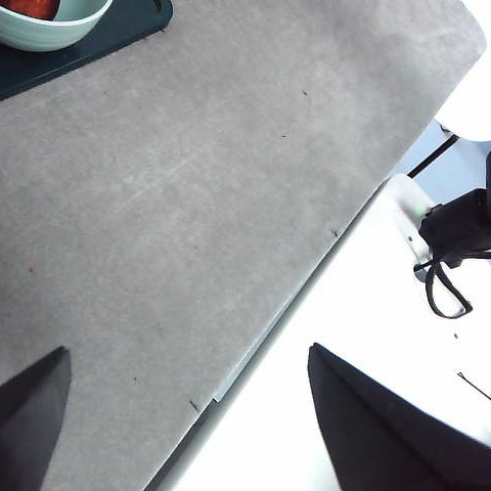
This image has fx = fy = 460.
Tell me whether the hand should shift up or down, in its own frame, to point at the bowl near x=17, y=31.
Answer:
up
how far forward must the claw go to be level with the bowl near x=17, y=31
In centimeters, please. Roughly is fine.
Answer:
23
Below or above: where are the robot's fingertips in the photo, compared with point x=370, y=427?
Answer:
above
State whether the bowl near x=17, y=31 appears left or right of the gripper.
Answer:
left
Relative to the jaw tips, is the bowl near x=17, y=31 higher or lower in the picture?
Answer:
higher
